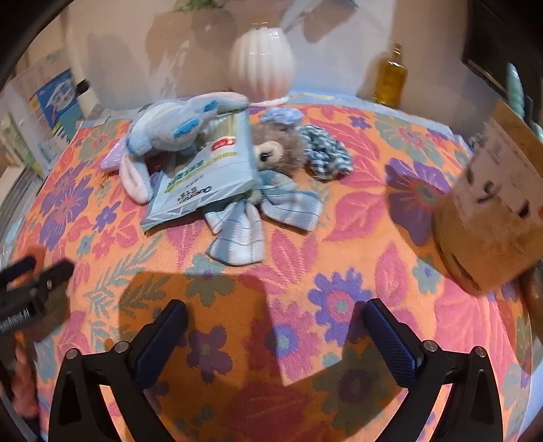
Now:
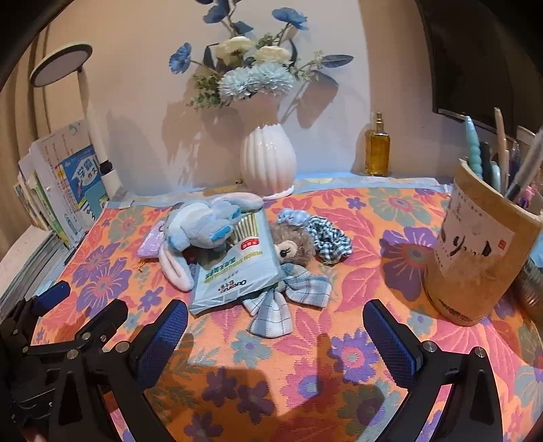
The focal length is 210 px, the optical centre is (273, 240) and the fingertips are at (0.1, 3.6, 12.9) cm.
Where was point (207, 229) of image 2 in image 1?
[171, 122]
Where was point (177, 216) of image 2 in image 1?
[143, 117]
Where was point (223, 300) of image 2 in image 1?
[180, 212]
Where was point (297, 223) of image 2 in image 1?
[287, 121]
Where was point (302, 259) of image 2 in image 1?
[288, 167]
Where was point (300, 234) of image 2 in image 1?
[288, 135]
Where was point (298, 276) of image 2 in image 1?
[280, 187]
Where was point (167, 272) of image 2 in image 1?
[124, 181]
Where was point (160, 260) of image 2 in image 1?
[120, 169]
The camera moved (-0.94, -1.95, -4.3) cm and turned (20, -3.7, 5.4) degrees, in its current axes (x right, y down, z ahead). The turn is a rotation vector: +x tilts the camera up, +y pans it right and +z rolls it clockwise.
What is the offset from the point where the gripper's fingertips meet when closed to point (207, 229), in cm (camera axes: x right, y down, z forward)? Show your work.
Same point in image 1: (171, 122)
Lens distortion: too large to triangulate
Estimated depth ≈ 19.1 cm
Right of the camera ≈ -6.2 cm
Down from the camera ≈ -1.1 cm
Offset = (right, down, depth) - fingertips = (-6.2, -1.1, 19.1) - (0.1, 3.6, 12.9) = (-6.3, -4.7, 6.2) cm
If I closed now, would that point be between the fingertips? no
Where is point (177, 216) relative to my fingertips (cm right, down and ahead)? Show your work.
Same point in image 1: (143, 117)
Lens distortion: too large to triangulate
Estimated depth ≈ 22.5 cm
Right of the camera ≈ -11.2 cm
Down from the camera ≈ -2.8 cm
Offset = (right, down, depth) - fingertips = (-11.2, -2.8, 22.5) - (0.1, 3.6, 12.9) = (-11.3, -6.4, 9.6) cm
If I closed now, would that point be between the fingertips? no
